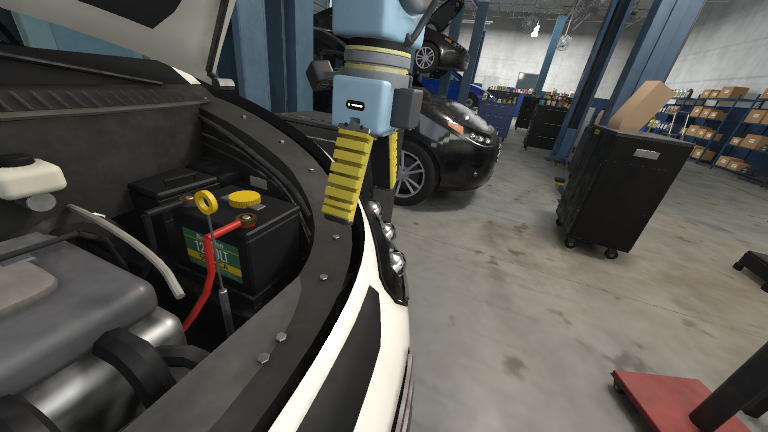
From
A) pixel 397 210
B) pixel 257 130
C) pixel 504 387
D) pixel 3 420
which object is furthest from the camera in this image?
pixel 397 210

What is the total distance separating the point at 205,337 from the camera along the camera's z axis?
0.698 m

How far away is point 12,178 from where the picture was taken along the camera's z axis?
0.487 m

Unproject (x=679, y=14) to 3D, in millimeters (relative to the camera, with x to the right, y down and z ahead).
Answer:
(2626, -1790, 2432)

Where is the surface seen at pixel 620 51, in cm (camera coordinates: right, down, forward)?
(1232.4, -857.2, 1426.2)

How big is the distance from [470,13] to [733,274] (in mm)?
18525

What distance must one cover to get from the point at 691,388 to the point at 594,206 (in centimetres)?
132.3

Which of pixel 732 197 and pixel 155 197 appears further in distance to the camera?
pixel 732 197

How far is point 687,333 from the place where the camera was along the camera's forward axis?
64.52 inches

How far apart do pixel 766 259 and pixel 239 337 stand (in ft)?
12.613

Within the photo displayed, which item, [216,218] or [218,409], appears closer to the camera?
[218,409]

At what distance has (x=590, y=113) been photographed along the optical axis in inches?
265.49

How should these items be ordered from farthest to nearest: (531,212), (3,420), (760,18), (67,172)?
(760,18) > (531,212) > (67,172) > (3,420)

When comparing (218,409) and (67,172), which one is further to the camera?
(67,172)

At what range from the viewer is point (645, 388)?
3.860ft

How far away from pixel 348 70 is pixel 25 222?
77.4 cm

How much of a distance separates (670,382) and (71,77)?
7.754ft

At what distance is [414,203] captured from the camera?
270.8 cm

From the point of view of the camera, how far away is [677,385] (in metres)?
1.208

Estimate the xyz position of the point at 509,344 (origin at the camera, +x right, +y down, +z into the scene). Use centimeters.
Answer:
(64.7, 66.2, 141.1)

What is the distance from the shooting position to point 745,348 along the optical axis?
1.585m

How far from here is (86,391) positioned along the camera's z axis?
14.71 inches

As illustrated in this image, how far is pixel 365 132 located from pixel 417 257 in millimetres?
1826
